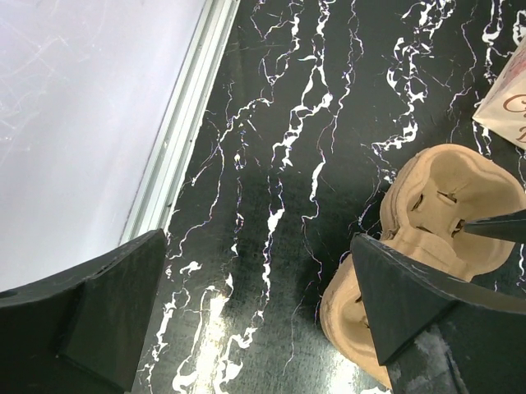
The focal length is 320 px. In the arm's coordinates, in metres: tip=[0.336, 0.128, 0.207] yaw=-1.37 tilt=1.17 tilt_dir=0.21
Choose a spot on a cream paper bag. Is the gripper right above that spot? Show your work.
Cream paper bag: at (501, 112)
Where the gripper would land: (262, 274)
Error right in the image ≈ 0.263 m
Error up in the image ≈ 0.174 m
Image right, in the arm's axes = (cos(yaw), sin(yaw)) = (cos(-1.37), sin(-1.37)) = (0.199, -0.980)
Image up, in the arm's axes = (-sin(yaw), cos(yaw)) = (0.980, 0.199)
Move = error right * image right + error up * image up = 0.263 * (0.199, -0.980) + 0.174 * (0.980, 0.199) = (0.223, -0.223) m
Goal = tip + move = (0.336, 0.128) + (0.223, -0.223) = (0.559, -0.095) m
Length of the move = sqrt(0.223^2 + (-0.223)^2) = 0.315 m
Lined up (within 0.02 m)? 0.315 >= 0.02, so no
